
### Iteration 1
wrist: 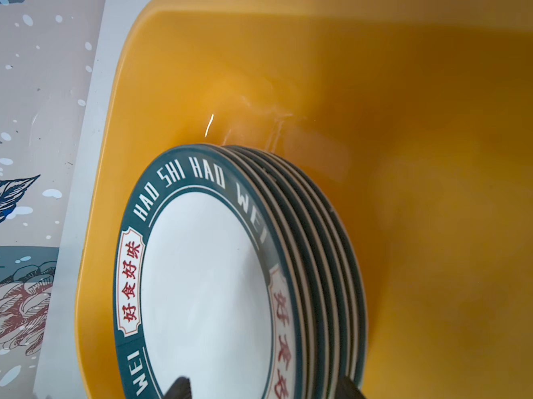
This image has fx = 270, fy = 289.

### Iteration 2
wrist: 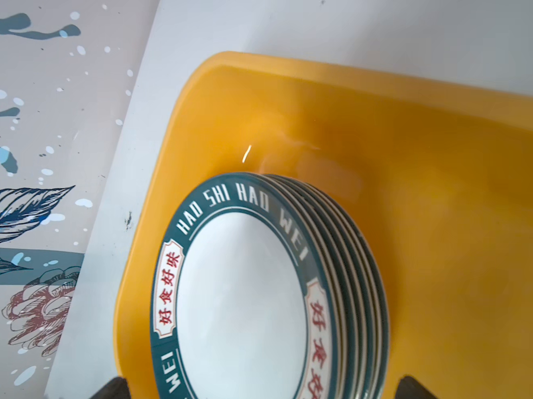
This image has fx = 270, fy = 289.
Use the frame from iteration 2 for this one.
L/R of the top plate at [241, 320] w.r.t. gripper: Left
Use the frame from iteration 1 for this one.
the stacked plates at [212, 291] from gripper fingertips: 6.4 cm
